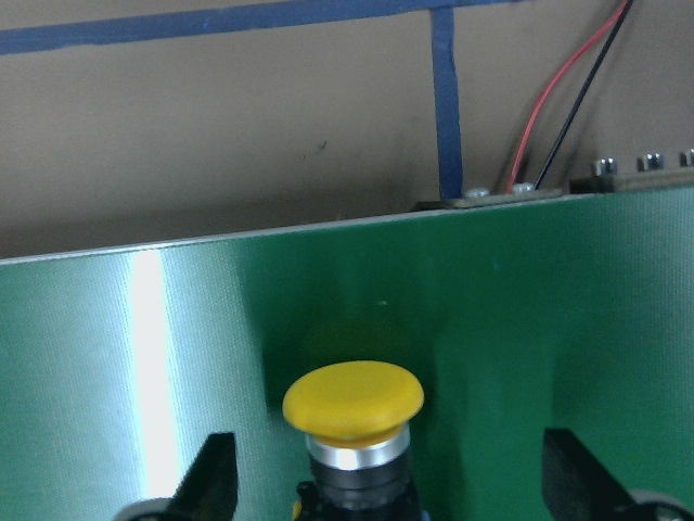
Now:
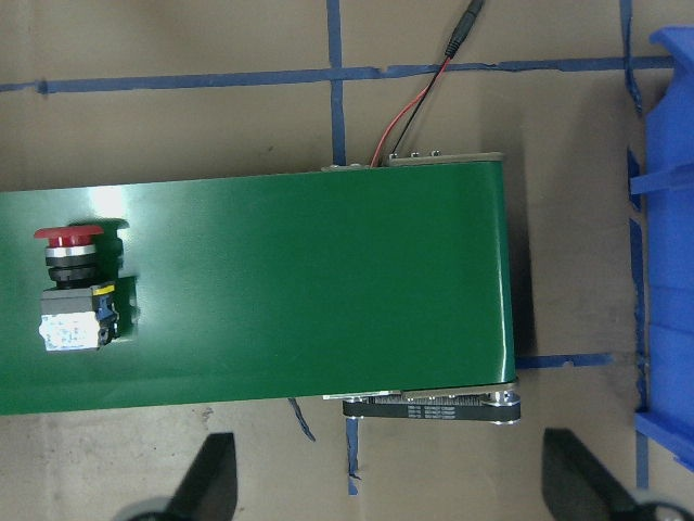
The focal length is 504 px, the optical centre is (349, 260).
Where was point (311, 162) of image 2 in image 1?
[400, 168]
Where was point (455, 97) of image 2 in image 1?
[668, 29]
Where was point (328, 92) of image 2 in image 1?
[426, 33]
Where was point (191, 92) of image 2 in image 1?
[170, 48]
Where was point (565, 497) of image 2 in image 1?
on the gripper
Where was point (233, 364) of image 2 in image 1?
out of view
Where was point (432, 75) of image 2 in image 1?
out of view
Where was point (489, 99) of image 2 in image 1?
out of view
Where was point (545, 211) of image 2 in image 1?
out of view
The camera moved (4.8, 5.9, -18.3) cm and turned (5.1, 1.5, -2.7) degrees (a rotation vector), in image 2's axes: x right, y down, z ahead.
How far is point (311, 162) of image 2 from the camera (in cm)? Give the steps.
In image 1: (400, 168)
Lens distortion: small
Without the rotation = (400, 168) rotated by (-5.1, -1.5, 2.7) degrees = (389, 216)
Parallax in x = 389 - 311 = 78 px
Pixels from centre = 389 - 349 = 40 px
Depth = (focal length * move right - pixels from centre * move ahead) / parallax = (504 * 4.8 - 40 * (-18.3)) / 78 = (2419.2 - (-732)) / 78 = 3151.2 / 78 = 40.4 cm
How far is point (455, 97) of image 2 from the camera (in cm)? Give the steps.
In image 1: (668, 29)
Lens distortion: small
Without the rotation = (668, 29) rotated by (-5.1, -1.5, 2.7) degrees = (648, 98)
Parallax in x = 648 - 455 = 193 px
Pixels from centre = 648 - 349 = 299 px
Depth = (focal length * move right - pixels from centre * move ahead) / parallax = (504 * 4.8 - 299 * (-18.3)) / 193 = (2419.2 - (-5471.7)) / 193 = 7890.9 / 193 = 40.9 cm
